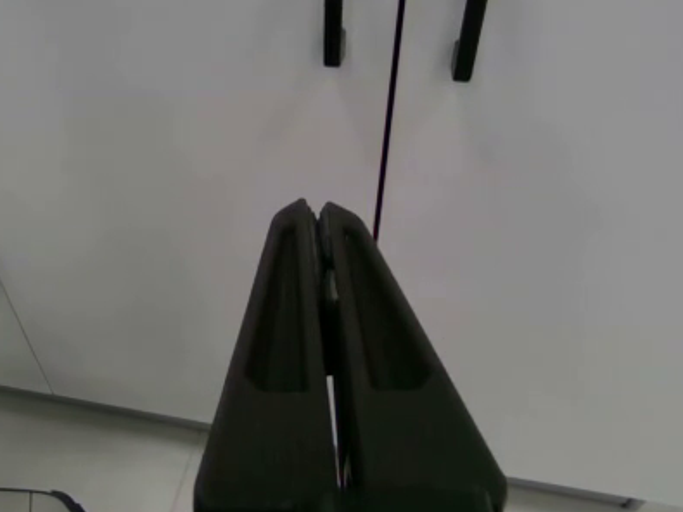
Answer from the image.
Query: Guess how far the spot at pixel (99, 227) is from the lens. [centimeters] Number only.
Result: 49.2
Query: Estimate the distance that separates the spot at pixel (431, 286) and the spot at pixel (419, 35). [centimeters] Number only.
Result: 21.5
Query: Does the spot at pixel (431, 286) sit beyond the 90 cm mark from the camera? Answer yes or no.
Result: No.
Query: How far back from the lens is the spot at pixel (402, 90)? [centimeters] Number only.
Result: 37.3
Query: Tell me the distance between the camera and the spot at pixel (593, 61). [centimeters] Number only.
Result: 35.0
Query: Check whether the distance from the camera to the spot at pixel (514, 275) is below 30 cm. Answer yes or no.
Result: No.
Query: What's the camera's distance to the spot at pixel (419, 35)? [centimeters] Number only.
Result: 34.8
